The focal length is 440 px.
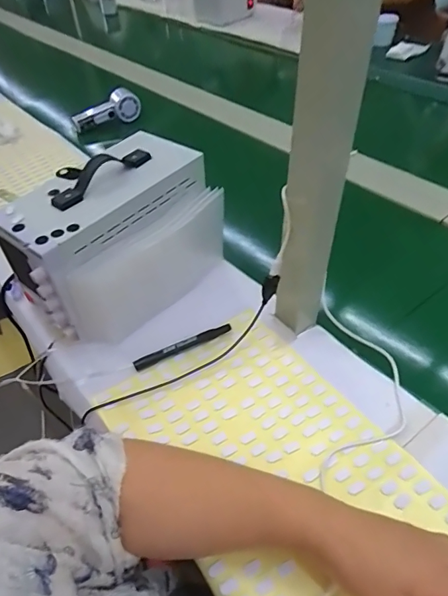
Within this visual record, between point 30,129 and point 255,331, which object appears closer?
point 255,331

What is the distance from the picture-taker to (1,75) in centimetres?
203.7

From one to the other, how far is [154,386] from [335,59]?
360 mm

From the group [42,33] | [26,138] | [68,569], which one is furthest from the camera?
[42,33]

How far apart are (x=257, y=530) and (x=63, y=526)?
153 mm

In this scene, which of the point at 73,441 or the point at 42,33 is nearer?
the point at 73,441

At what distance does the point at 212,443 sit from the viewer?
1.493 feet

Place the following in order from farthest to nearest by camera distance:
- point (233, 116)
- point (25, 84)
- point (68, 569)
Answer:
point (25, 84)
point (233, 116)
point (68, 569)

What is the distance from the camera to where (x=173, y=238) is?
542 millimetres

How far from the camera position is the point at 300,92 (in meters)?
0.39

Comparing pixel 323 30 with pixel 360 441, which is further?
pixel 360 441

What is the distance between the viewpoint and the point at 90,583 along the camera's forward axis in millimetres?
311

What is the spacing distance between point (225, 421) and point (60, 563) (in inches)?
9.49

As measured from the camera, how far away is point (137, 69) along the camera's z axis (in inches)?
50.11

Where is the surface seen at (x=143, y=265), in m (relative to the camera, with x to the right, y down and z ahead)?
(-0.100, -0.039, 0.539)

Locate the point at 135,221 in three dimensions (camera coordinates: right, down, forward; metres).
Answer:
(-0.112, -0.095, 0.558)

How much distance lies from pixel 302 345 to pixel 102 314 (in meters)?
0.26

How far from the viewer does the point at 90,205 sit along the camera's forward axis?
52.5 centimetres

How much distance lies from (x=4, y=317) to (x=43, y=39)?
39.69 inches

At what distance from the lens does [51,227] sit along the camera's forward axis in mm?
491

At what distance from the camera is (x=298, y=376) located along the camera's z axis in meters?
0.51

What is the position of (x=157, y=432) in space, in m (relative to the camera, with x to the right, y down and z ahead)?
(-0.073, 0.149, 0.463)

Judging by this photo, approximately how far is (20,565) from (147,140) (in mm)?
548
